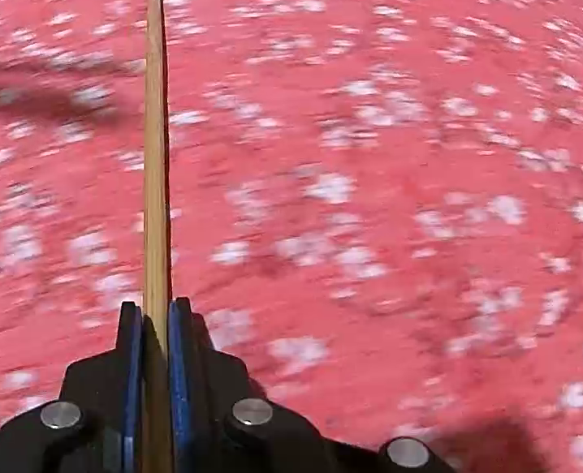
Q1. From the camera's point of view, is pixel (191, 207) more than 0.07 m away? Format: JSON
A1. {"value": true}

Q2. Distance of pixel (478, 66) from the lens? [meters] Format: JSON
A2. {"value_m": 0.203}

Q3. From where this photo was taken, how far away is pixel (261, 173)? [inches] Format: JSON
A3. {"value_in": 6.3}

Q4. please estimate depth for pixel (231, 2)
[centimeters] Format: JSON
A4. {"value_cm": 21.8}

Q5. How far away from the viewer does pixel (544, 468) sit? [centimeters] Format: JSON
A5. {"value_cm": 11.5}

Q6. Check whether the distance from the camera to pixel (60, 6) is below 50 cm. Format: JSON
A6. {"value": true}

